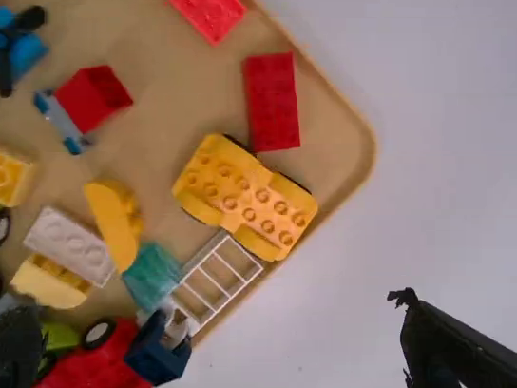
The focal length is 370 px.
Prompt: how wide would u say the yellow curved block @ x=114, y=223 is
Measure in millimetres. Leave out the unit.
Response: 30

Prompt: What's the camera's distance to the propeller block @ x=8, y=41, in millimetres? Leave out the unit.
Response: 228

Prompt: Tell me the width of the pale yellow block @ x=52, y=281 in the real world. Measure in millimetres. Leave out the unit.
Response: 26

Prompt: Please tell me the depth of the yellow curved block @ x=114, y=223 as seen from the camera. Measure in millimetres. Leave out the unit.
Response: 245

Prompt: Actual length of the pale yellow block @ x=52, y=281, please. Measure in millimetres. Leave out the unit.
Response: 48

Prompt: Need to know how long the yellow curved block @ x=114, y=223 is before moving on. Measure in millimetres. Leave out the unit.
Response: 57

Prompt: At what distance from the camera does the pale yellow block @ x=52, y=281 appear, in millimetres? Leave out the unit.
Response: 248

